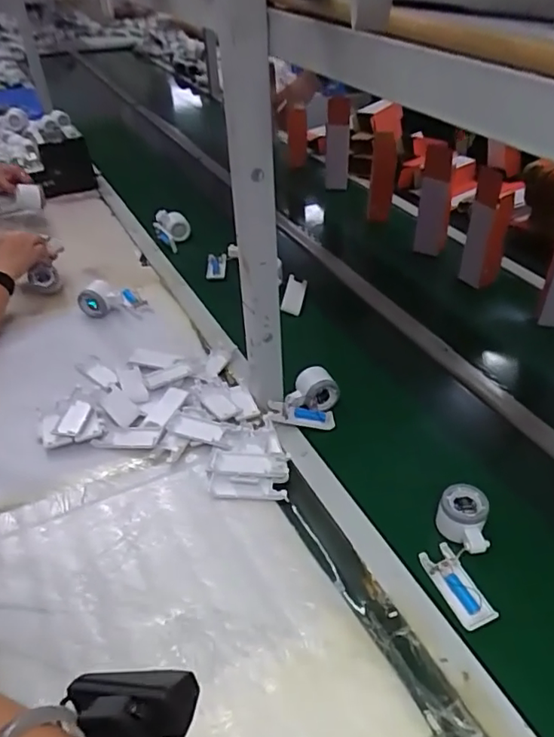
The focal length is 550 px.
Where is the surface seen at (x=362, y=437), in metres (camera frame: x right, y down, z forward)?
(0.170, 0.137, 1.080)

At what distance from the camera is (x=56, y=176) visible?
156.6 centimetres

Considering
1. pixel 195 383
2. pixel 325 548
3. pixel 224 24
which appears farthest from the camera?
pixel 195 383

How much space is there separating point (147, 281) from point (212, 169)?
0.76 m

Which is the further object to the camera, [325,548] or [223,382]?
[223,382]

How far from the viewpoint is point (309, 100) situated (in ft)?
5.70

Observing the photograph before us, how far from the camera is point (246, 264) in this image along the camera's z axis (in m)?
0.73

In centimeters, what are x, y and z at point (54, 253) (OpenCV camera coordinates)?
(-47.4, -24.3, 122.9)

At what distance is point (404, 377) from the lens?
103.8 cm

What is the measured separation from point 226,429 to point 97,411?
0.21m

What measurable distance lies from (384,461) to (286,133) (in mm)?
1283

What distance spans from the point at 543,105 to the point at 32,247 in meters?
1.01

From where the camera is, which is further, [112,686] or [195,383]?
[195,383]

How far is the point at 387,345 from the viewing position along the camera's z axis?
41.13 inches

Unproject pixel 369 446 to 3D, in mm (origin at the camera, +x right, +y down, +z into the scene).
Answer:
(183, 156, 1078)

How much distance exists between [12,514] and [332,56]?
2.121ft

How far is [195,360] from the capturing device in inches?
36.51

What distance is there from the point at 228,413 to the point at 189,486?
0.13 metres

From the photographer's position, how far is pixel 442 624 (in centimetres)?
59.0

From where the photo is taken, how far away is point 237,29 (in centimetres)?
60.1

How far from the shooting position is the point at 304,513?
711 mm

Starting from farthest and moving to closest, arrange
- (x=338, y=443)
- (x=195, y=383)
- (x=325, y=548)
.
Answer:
(x=338, y=443), (x=195, y=383), (x=325, y=548)

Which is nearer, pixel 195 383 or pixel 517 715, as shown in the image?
pixel 517 715
